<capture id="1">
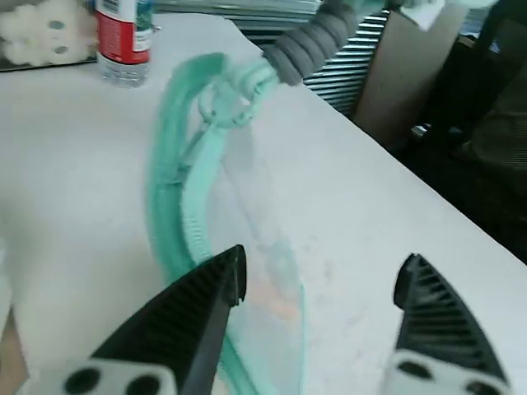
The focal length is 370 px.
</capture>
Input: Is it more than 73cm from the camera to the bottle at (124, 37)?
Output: no
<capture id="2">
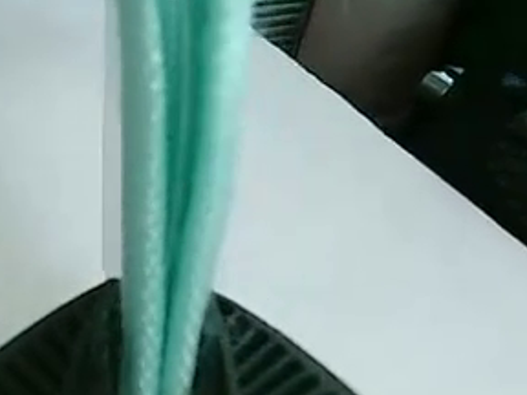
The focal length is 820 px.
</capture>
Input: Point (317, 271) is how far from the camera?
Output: Depth: 39.4cm.
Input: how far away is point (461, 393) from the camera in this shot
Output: Approximately 37.1cm.
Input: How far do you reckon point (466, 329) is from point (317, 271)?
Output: Straight line: 7.7cm.
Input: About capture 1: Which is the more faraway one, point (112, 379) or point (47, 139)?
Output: Point (47, 139) is more distant.
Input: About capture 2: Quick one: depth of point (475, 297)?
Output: It's 42.7cm away.
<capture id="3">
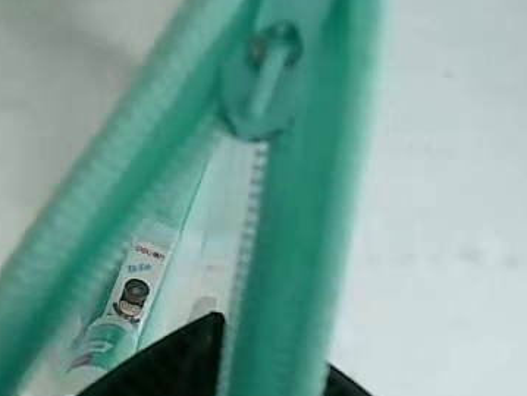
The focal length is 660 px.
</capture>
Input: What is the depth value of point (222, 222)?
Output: 28.6cm.
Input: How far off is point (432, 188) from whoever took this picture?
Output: Somewhere near 32.4cm.
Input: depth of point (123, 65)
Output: Roughly 25.7cm.
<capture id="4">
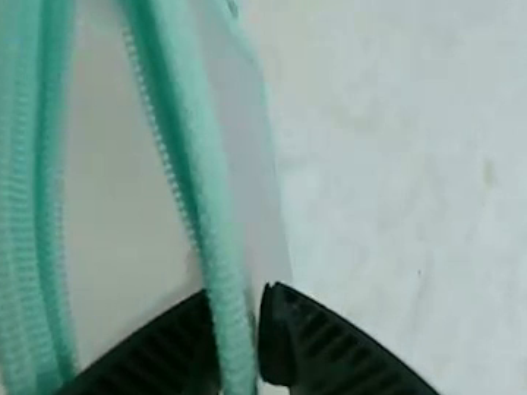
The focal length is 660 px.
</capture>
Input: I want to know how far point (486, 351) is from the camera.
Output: It's about 30.9cm away.
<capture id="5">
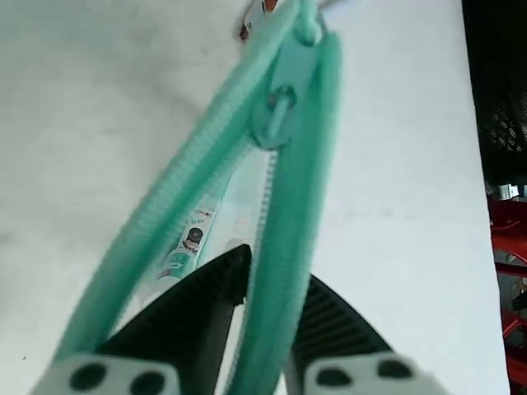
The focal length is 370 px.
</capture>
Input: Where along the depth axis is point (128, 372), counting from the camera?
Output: The camera is 7.3cm from point (128, 372).
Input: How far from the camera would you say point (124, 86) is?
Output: Depth: 24.3cm.
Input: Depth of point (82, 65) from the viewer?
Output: Maybe 23.1cm.
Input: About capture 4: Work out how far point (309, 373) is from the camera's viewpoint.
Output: 10.7cm or so.
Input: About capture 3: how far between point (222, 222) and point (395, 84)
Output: Roughly 10.4cm in a straight line.
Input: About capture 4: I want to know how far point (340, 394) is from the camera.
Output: Roughly 10.1cm.
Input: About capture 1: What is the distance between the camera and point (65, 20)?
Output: Approximately 41.4cm.
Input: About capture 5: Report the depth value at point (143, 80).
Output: Its depth is about 24.8cm.
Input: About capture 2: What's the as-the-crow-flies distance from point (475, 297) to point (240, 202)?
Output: Roughly 12.8cm.
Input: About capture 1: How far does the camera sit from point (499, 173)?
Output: Around 63.3cm.
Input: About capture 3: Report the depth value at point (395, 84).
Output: About 31.1cm.
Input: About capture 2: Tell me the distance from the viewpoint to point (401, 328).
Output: Its depth is about 38.7cm.
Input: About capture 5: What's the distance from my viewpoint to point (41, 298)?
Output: The camera is 23.4cm from point (41, 298).
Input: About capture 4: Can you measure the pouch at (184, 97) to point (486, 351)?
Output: Close to 24.6cm.
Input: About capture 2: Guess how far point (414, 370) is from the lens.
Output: Somewhere near 37.1cm.
